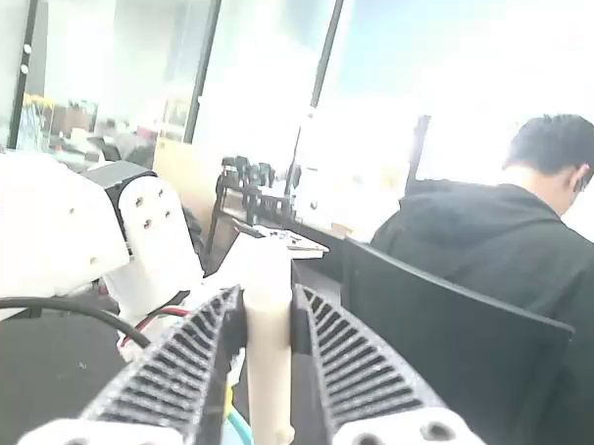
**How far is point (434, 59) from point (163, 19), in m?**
1.95 meters

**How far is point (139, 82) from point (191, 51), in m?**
0.46 meters

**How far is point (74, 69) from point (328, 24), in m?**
1.99 meters

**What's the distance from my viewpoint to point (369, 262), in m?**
0.88 meters

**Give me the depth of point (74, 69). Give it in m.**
3.03 meters

